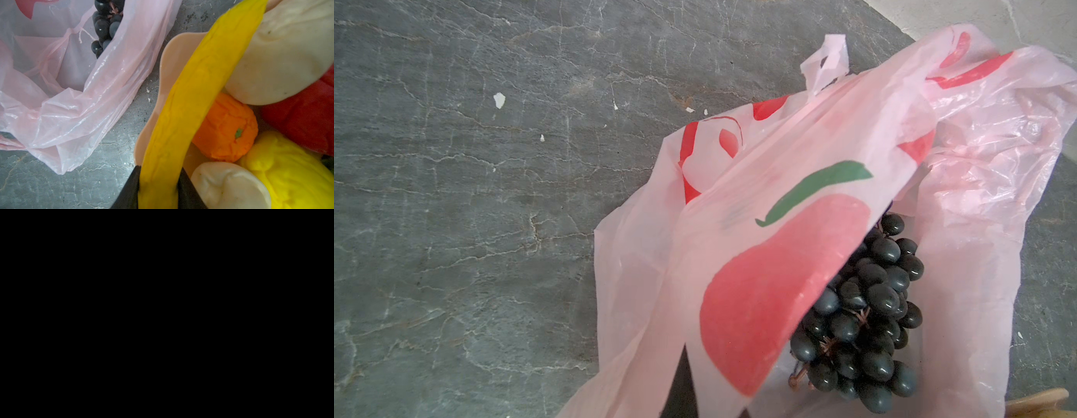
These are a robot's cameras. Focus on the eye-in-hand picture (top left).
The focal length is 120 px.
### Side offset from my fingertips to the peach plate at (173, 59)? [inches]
It's 0.6 inches right.

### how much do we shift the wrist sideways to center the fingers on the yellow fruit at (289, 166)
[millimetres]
About 108 millimetres right, I think.

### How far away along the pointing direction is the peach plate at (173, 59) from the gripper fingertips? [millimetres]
50 millimetres more.

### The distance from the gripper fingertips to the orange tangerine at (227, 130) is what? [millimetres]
About 66 millimetres straight-line.

